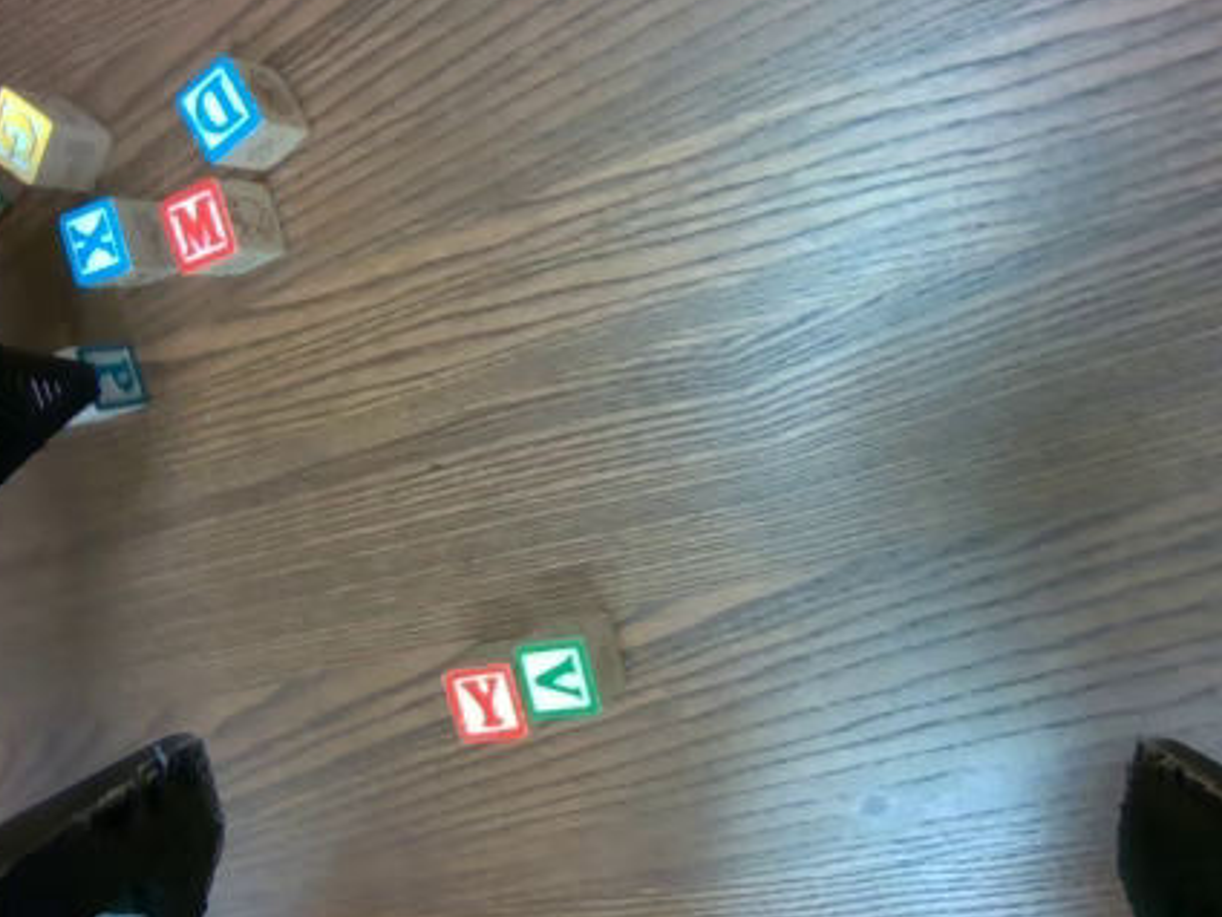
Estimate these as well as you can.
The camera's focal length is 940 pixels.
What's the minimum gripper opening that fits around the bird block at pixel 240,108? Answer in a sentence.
To fit around the bird block at pixel 240,108, the fingers should spread 3.8 cm.
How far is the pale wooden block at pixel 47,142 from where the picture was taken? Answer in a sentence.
From where the picture was taken, the pale wooden block at pixel 47,142 is about 37.7 cm away.
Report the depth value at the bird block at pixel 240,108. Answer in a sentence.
Along the camera's viewing axis, the bird block at pixel 240,108 is 34.7 cm out.
